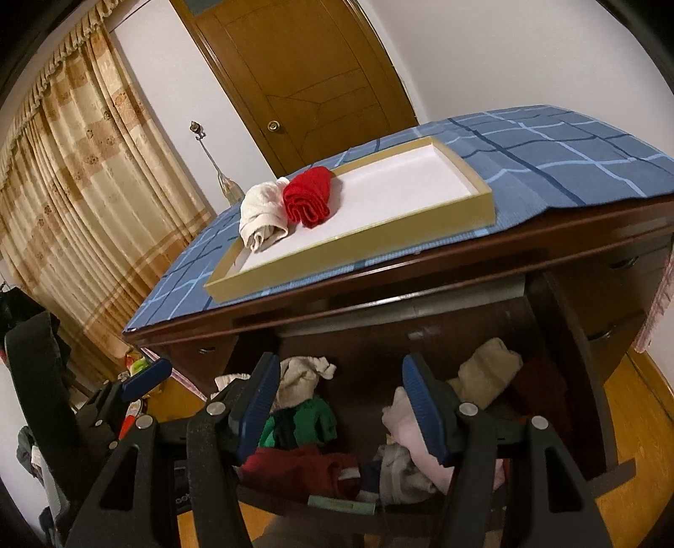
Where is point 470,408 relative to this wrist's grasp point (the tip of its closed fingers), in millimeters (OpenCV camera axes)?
(42, 3, -57)

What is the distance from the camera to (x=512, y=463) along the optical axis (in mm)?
57

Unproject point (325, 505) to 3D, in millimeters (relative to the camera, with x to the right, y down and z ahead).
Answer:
(-11, 156, 140)

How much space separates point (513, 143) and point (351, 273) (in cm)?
34.0

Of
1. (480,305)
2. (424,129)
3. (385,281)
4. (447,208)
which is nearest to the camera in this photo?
(447,208)

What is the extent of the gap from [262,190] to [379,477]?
372 millimetres

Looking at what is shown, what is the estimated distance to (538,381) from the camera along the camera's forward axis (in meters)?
0.181

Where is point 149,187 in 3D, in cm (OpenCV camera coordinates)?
(-107.1, -57.8, 107.9)

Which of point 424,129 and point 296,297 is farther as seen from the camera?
point 424,129

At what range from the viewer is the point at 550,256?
181mm

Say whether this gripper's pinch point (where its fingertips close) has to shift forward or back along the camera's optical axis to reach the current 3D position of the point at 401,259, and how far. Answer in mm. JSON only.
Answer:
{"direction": "forward", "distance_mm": 82}

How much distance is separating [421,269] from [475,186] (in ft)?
0.343

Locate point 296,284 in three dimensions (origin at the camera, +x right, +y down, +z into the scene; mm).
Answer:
(-43, -6, 252)

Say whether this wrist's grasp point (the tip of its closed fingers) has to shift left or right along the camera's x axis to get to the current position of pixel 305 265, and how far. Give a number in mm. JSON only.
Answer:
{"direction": "left", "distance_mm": 34}

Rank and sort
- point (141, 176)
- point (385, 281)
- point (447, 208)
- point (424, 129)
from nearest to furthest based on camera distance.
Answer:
point (447, 208), point (385, 281), point (424, 129), point (141, 176)

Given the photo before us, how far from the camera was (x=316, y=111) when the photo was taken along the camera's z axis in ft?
3.855

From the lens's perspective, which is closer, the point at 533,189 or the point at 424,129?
the point at 533,189

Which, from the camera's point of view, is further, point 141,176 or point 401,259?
point 141,176

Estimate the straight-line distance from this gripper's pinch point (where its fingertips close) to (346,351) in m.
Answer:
0.239

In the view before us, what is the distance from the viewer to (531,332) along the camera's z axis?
24.6cm

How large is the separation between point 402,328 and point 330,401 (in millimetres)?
138

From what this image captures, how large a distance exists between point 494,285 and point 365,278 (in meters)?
0.184

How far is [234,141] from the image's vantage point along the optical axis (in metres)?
1.180

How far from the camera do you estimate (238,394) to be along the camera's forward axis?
0.080 m

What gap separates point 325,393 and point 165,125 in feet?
5.307

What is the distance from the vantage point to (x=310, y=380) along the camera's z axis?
0.316m

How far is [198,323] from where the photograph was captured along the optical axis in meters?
0.330
